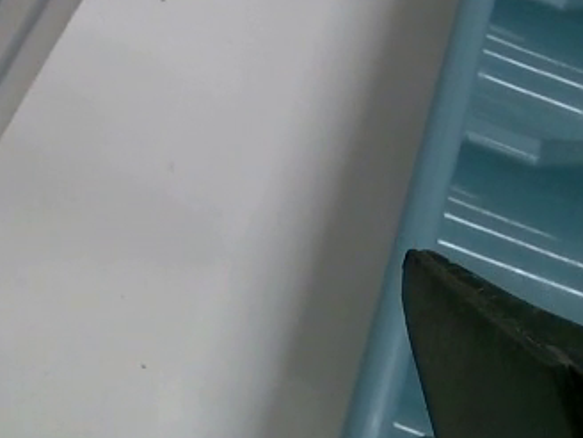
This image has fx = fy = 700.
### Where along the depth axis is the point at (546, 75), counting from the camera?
About 47.2cm

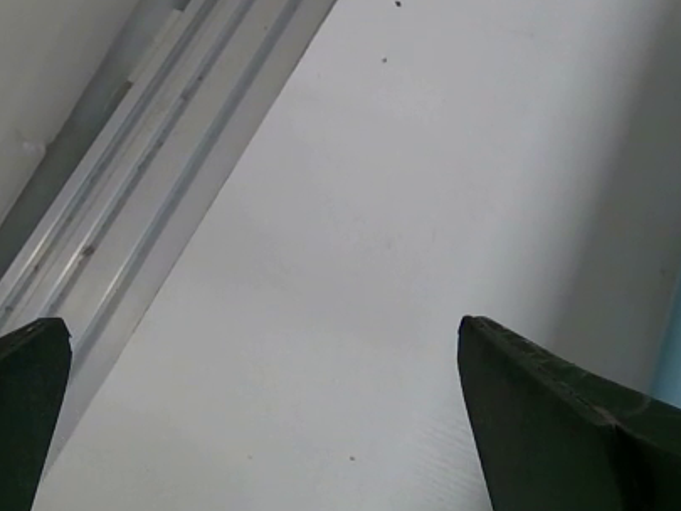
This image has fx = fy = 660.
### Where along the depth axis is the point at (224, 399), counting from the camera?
About 33.8cm

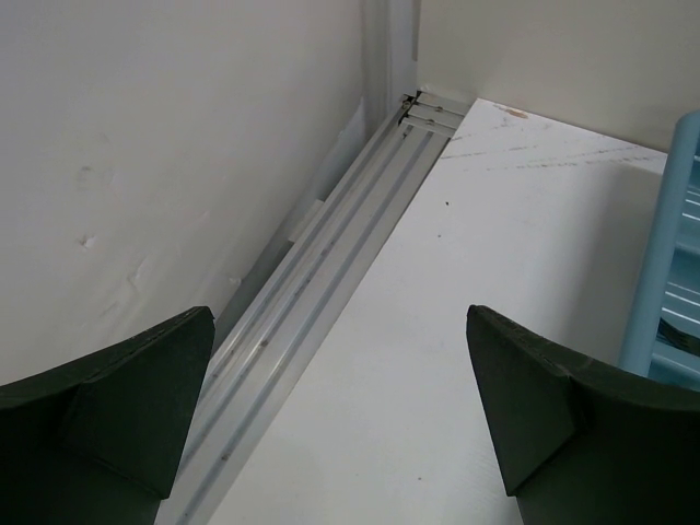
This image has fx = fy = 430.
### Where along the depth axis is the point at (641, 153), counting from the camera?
About 51.2cm

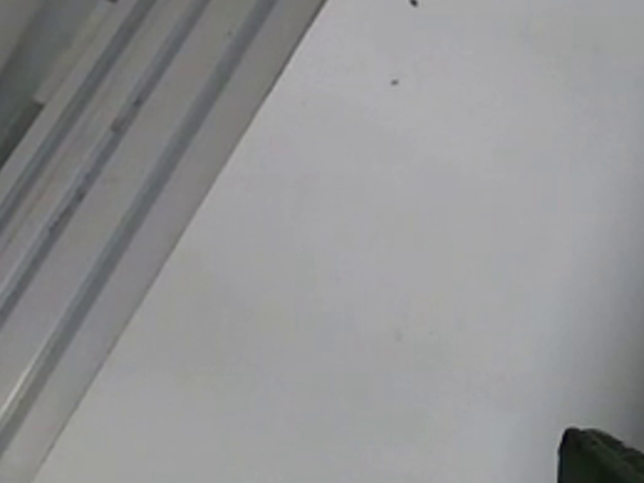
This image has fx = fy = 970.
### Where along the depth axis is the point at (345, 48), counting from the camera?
About 46.5cm

